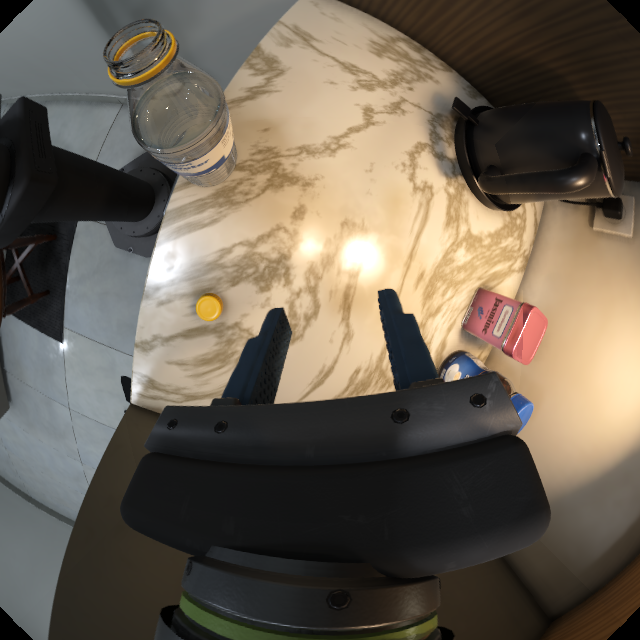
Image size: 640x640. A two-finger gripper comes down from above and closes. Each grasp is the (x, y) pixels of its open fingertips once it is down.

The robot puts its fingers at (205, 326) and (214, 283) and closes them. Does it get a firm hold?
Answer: Yes

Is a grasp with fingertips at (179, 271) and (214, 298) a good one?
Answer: No

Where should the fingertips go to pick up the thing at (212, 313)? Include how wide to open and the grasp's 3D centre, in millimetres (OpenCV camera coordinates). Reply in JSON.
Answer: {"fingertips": [[191, 294], [228, 317]], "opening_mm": 52, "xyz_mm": [-127, -17, 280]}

